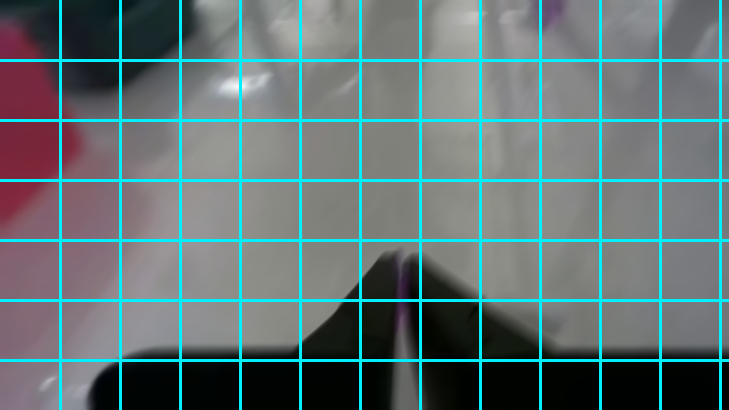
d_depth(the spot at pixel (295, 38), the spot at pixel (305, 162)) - 113 mm
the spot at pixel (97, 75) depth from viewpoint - 264 mm
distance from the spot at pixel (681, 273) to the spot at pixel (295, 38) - 294 mm
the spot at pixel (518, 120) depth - 196 mm
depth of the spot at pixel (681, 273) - 127 mm
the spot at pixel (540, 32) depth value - 266 mm
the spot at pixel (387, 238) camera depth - 151 mm
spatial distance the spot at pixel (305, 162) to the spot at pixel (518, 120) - 115 mm
